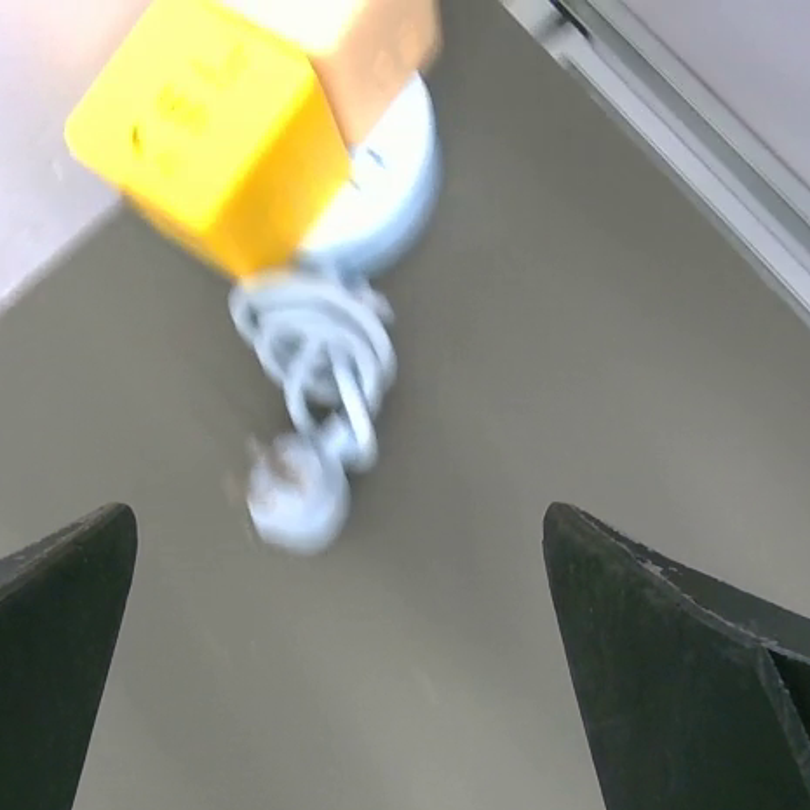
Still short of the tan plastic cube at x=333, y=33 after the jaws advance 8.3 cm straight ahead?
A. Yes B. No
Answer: A
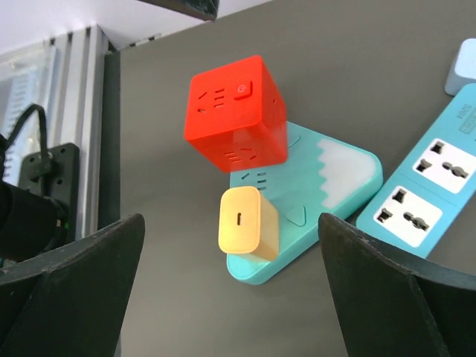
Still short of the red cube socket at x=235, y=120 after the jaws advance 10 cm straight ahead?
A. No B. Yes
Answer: A
